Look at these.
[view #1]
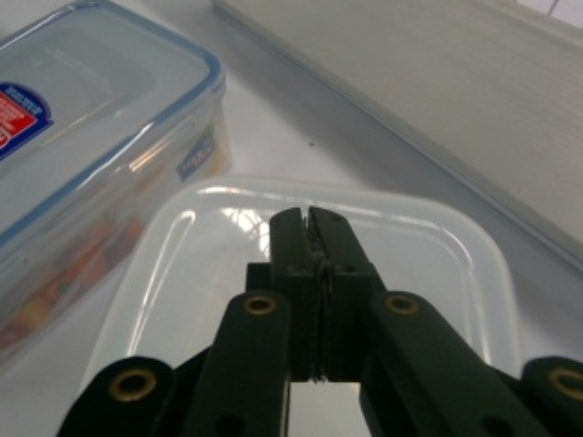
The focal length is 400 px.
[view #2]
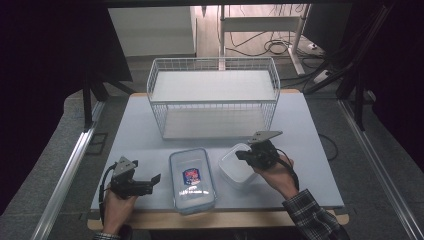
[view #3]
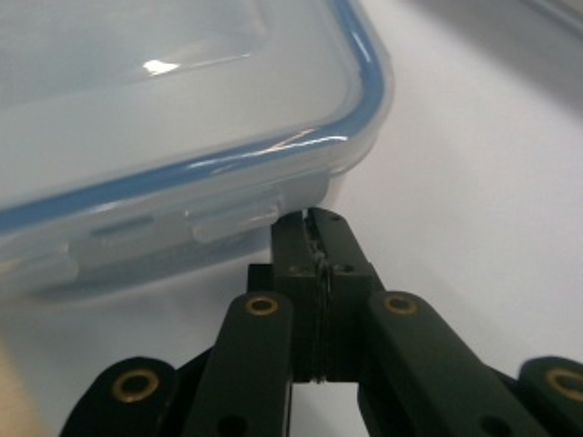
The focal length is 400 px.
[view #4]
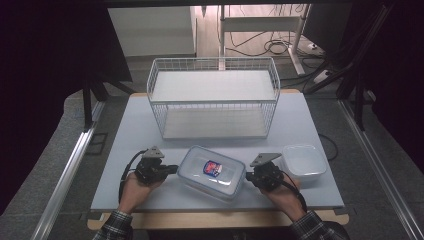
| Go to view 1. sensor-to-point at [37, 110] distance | 18.0cm. |
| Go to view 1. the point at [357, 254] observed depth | 8.9cm. |
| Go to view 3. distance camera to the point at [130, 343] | 13.0cm. |
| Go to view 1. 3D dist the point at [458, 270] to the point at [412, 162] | 7.0cm. |
